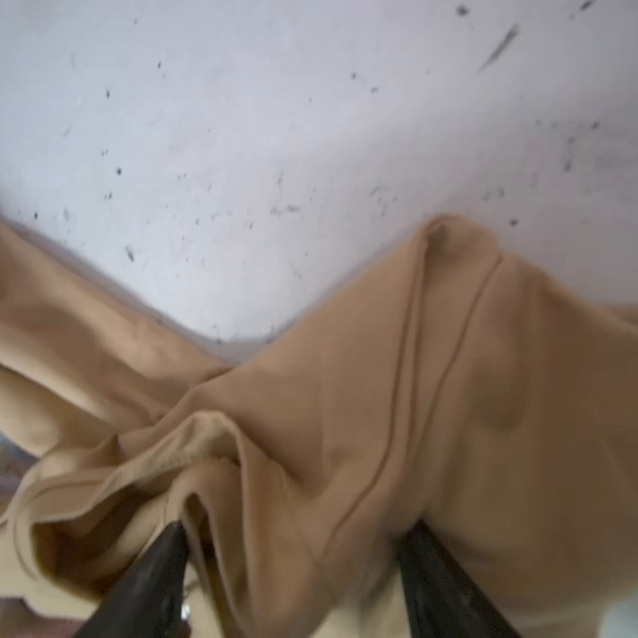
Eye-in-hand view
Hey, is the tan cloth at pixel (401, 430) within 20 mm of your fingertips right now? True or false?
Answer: false
